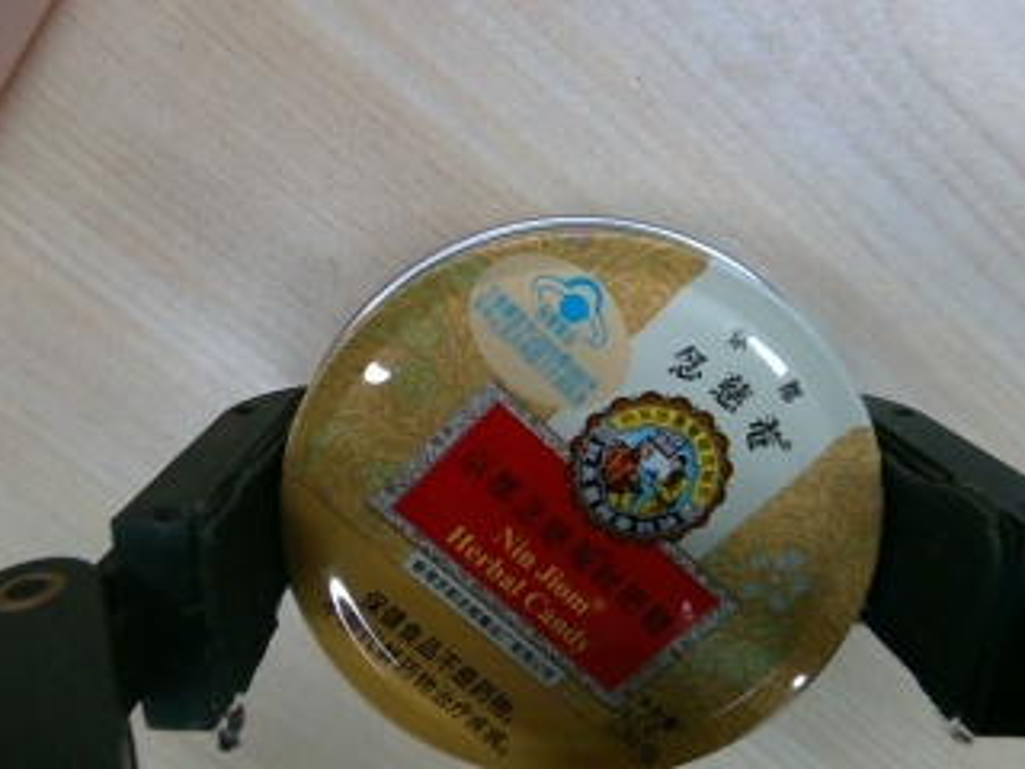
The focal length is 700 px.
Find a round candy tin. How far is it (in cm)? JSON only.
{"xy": [581, 479], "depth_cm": 6.9}
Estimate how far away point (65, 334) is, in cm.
10.1
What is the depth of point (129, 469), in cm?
10.6
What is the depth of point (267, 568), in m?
0.08
